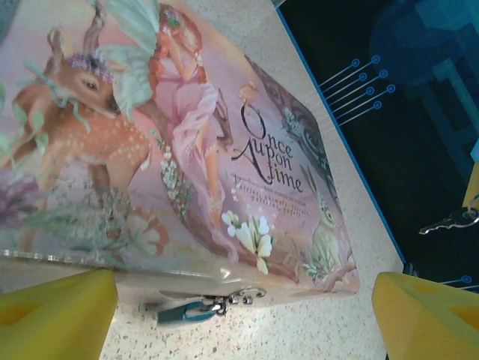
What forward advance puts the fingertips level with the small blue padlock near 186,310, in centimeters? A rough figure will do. Looks like 4 cm.
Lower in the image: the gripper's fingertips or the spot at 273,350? The spot at 273,350 is lower in the image.
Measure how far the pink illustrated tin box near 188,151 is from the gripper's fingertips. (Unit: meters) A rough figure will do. Close to 0.07 m.
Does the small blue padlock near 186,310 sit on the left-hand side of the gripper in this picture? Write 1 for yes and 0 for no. 1
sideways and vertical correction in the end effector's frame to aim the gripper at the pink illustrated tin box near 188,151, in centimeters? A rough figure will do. The gripper should go 3 cm left and 2 cm up.
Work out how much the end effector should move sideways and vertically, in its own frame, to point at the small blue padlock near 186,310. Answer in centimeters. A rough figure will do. To line the gripper up with the small blue padlock near 186,310 in its own frame, it should move 3 cm left and 6 cm down.
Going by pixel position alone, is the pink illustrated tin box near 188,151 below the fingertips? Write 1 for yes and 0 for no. 0.
